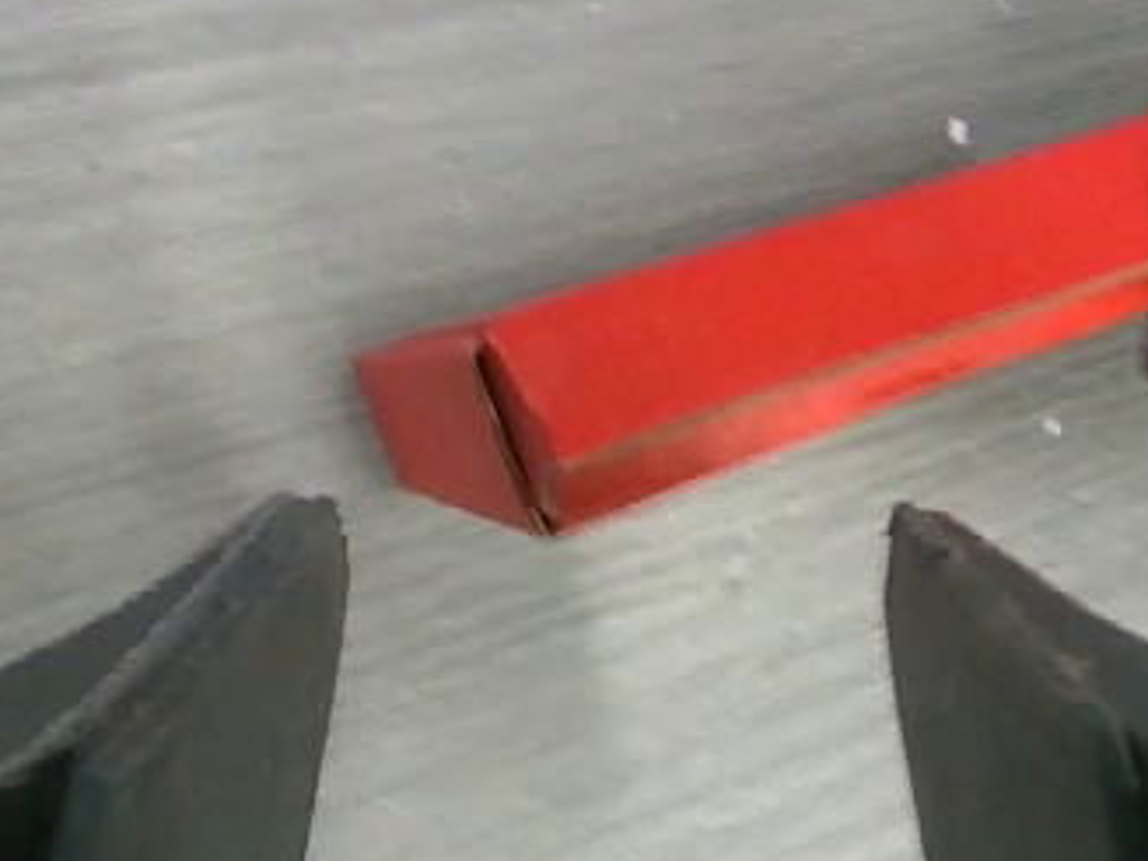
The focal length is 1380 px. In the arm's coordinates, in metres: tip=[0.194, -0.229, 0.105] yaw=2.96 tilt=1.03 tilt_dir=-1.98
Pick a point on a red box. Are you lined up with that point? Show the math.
Red box: at (558, 411)
Going straight down, the gripper lands at: (591, 542)
Gap right in the picture ≈ -0.007 m
Gap up in the picture ≈ 0.014 m
Picture right, in the arm's axes = (cos(yaw), sin(yaw)) = (cos(2.96), sin(2.96)) = (-0.984, 0.181)
Picture up, in the arm's axes = (-sin(yaw), cos(yaw)) = (-0.181, -0.984)
Move = gap right × picture right + gap up × picture up = -0.007 × (-0.984, 0.181) + 0.014 × (-0.181, -0.984) = (0.004, -0.015) m
New position = tip + move = (0.194, -0.229) + (0.004, -0.015) = (0.198, -0.244) m
Length of the move = √(0.004² + (-0.015)²) = 0.016 m
Lined up (within 0.02 m)? 0.016 < 0.02, so yes
